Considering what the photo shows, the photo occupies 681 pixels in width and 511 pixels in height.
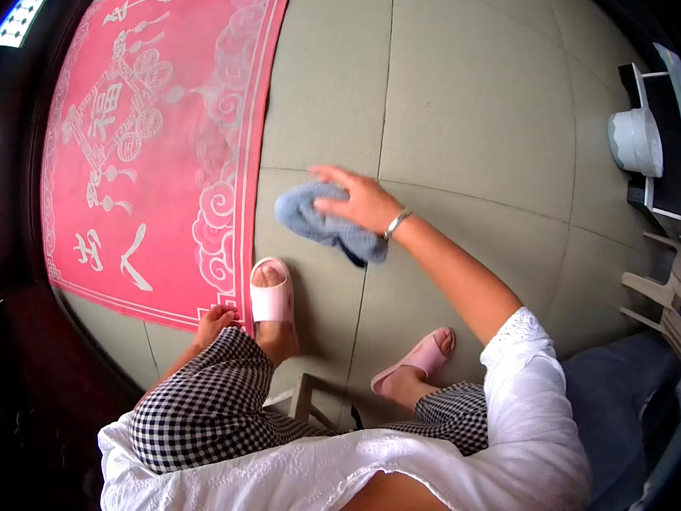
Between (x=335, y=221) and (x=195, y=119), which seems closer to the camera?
(x=335, y=221)

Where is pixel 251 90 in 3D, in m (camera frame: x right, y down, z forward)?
(-0.188, -0.350, 0.455)

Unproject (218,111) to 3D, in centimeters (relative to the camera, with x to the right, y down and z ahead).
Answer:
(-26.6, -31.2, 46.5)

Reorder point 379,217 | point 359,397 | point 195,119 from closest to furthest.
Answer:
point 379,217
point 195,119
point 359,397

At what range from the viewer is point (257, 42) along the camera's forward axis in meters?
0.421

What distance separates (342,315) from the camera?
593mm

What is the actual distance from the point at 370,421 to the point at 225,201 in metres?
0.719

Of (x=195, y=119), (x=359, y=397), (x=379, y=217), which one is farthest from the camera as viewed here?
(x=359, y=397)

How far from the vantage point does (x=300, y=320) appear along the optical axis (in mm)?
589

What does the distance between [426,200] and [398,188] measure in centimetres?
6.9

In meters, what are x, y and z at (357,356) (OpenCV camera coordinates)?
(0.045, 0.254, 0.625)

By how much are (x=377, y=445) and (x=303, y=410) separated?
392 mm

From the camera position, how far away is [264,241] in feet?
1.787

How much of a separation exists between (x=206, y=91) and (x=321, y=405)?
83.9 centimetres

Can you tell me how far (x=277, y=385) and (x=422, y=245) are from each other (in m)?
0.722

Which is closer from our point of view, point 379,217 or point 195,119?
point 379,217

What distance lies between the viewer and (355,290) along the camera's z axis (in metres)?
0.578

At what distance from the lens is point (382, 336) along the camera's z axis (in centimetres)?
61.2

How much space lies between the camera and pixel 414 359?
577mm

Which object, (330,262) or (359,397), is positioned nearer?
(330,262)

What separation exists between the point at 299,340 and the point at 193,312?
0.279m

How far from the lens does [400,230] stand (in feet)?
1.077

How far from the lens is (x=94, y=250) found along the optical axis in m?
0.528
